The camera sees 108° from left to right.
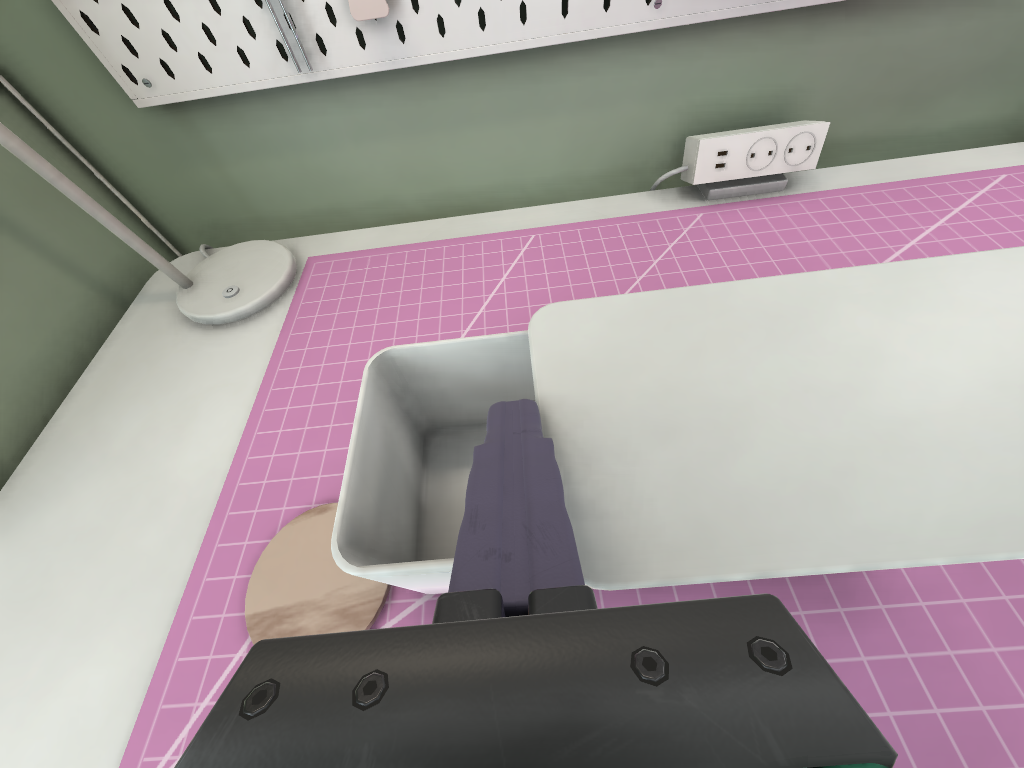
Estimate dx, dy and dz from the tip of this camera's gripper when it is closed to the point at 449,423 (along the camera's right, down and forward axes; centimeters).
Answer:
(-5.7, 2.0, 16.2)

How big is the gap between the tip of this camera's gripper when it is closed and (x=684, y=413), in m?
0.072

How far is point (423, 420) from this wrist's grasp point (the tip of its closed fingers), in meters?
0.168

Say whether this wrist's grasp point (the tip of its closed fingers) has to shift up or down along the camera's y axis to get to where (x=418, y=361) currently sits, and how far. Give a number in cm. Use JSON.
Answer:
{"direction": "up", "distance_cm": 3.0}

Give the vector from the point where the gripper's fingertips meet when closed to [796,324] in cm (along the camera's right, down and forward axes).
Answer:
(13.3, -4.3, 0.7)

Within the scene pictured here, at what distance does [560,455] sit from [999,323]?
0.666ft

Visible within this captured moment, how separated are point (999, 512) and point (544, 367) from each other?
164 millimetres

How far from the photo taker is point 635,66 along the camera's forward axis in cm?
43.7

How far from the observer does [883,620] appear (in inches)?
9.31

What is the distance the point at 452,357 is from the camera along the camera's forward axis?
0.251 meters

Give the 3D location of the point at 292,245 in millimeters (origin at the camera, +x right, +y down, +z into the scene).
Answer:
(-315, -199, 534)

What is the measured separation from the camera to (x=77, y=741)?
0.809 feet

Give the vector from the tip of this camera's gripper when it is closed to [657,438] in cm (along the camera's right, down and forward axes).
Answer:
(5.8, 0.7, -1.7)

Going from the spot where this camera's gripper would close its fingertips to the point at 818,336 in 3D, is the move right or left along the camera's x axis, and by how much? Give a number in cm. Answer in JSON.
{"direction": "right", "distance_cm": 13.9}

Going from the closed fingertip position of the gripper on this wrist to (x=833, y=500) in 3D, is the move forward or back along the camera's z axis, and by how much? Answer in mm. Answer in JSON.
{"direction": "back", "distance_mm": 36}

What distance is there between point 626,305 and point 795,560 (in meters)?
0.126

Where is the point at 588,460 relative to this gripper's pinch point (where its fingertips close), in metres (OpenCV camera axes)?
(0.029, 0.016, -0.019)

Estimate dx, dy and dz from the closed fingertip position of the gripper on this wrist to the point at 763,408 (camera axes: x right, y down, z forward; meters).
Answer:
(0.103, -0.005, -0.014)

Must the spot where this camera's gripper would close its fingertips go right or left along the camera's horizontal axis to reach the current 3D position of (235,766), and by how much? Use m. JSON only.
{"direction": "left", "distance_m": 0.033}

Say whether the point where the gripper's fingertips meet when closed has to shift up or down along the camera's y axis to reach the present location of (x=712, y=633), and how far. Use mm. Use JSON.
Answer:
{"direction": "down", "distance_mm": 19}
